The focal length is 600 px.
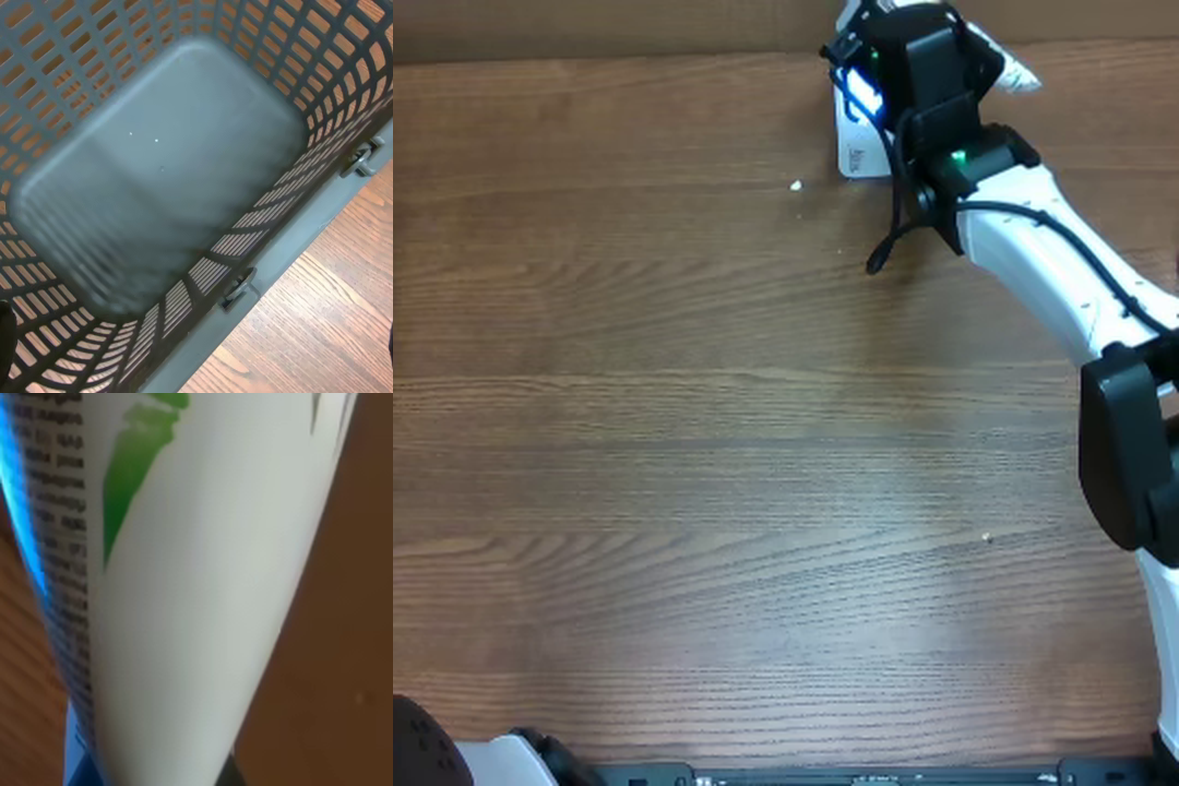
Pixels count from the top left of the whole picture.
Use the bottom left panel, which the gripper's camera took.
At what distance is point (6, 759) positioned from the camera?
0.259 m

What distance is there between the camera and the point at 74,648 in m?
0.066

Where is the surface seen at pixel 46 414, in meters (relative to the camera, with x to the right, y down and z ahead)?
(-0.014, -0.017, 0.056)

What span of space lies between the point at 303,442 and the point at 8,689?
0.233m

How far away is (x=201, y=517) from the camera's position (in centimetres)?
5.8

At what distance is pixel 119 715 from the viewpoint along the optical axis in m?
0.066

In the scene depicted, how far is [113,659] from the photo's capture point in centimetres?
6.3

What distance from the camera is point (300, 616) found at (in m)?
0.270

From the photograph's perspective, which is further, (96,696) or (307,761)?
(307,761)

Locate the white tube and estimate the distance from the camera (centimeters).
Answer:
[181,495], 5.7 centimeters

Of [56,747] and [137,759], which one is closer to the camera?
[137,759]

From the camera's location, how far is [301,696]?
0.313m

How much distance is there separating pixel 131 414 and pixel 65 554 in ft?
0.054

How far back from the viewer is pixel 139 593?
0.198 ft

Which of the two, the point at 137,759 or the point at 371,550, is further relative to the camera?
the point at 371,550

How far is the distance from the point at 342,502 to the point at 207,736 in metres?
0.166

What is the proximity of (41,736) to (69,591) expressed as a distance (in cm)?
23.2

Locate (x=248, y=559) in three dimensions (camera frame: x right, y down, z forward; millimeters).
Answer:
(5, -3, 62)
